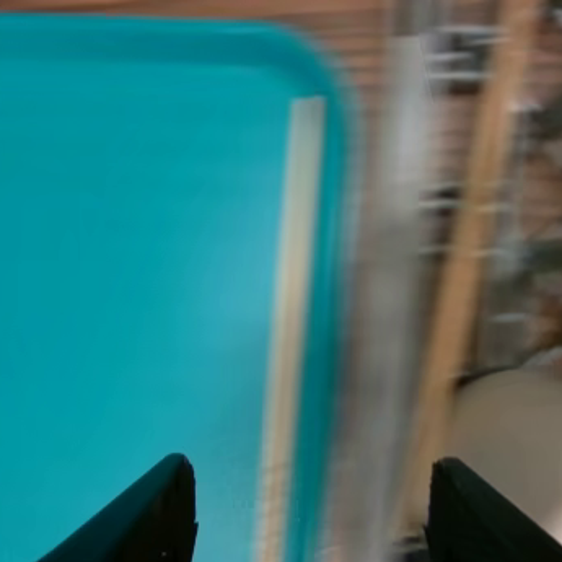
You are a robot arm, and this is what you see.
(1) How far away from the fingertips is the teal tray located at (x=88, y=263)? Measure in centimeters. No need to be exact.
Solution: 20cm
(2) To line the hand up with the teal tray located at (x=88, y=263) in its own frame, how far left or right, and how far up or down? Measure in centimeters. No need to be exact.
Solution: 11cm to the left / 2cm down
